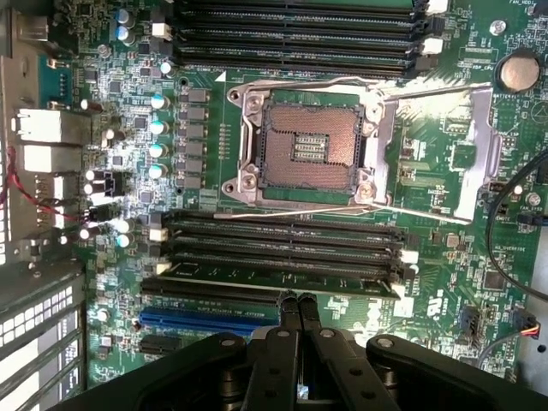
Question: does the ram at 258,272 exceed 500 mm in distance from the camera
Answer: nope

Question: Looking at this photo, what's the depth of the empty CPU socket at 308,150 in millimeters?
Answer: 201 mm

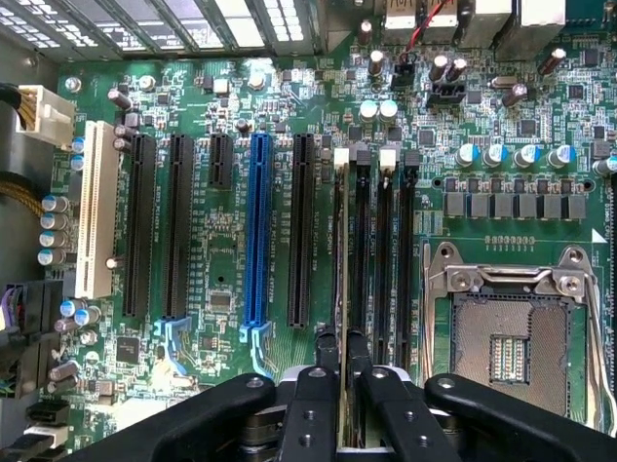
Question: does the processor socket at 510,337 exceed 200 mm in distance from the camera
Answer: nope

Question: Looking at this photo, what's the depth of pixel 518,63 in millimeters?
Answer: 179 mm

